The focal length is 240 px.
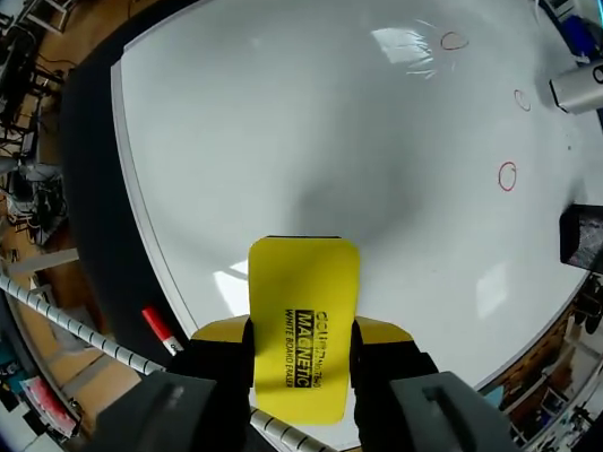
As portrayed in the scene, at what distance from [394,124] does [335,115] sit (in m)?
0.050

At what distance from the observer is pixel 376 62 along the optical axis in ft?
0.554

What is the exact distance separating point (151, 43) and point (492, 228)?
418 millimetres

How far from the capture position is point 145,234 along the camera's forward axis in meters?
0.188

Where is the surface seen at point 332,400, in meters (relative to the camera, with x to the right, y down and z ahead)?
(0.014, 0.084, 0.091)

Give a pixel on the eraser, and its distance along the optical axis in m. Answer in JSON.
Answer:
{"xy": [304, 280], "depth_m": 0.095}

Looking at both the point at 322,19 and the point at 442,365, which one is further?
the point at 442,365

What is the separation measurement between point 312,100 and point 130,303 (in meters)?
0.271

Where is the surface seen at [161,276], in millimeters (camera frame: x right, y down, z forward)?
(-130, 48, 191)

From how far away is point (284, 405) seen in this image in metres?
0.092

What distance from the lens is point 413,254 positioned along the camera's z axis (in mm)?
184

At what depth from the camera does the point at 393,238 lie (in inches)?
7.21

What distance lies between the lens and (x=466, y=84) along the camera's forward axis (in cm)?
16.7

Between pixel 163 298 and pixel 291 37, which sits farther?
pixel 163 298

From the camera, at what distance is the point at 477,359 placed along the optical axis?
19.5cm

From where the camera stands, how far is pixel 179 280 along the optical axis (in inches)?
7.51

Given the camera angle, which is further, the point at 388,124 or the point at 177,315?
the point at 177,315

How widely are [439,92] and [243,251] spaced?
22.8 centimetres
